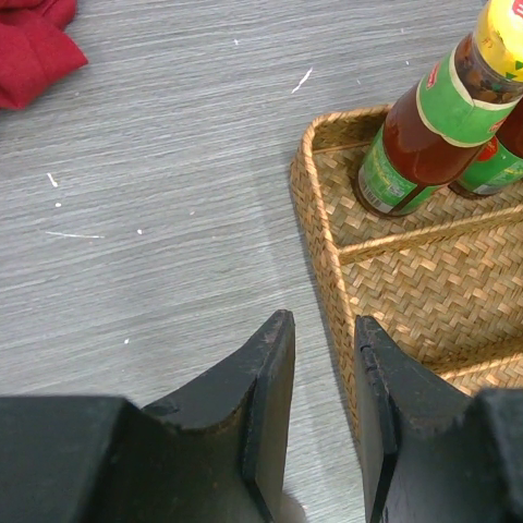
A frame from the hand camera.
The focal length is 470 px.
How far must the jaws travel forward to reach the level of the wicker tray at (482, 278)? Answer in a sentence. The wicker tray at (482, 278) is 13.1 cm ahead.
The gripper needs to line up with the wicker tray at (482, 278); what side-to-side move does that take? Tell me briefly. Should be 11.4 cm right.
